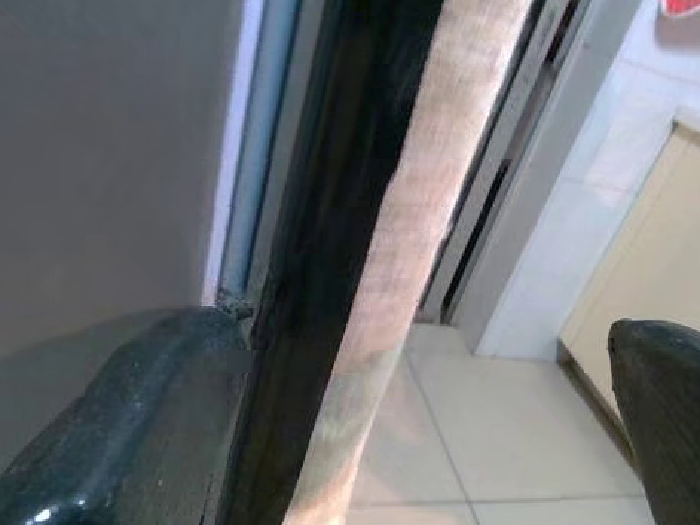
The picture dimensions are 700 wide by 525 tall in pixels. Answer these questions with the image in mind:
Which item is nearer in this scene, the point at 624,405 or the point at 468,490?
the point at 624,405

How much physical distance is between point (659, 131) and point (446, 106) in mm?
1275

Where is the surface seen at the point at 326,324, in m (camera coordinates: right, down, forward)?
(-0.004, 0.010, 0.101)

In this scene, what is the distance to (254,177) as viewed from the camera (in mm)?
92

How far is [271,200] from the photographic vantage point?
0.09 meters

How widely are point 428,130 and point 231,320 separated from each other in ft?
0.14

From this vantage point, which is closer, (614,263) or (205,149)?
(205,149)

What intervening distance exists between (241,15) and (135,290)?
1.80 inches

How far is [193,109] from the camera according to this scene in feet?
0.29

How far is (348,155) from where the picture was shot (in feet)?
0.28

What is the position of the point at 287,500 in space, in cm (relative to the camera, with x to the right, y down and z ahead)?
(-1.3, 4.8, 12.2)

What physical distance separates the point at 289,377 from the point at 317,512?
0.139 feet

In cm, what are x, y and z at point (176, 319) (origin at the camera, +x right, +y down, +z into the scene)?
(-2.6, 0.8, 9.0)

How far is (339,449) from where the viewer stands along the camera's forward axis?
0.399 ft

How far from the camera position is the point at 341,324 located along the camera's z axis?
101 millimetres

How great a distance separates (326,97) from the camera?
3.21 inches

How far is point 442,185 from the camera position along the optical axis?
0.09m

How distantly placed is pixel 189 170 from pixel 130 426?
42mm

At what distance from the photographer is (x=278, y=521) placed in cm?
12.4

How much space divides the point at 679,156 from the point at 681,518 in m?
1.29
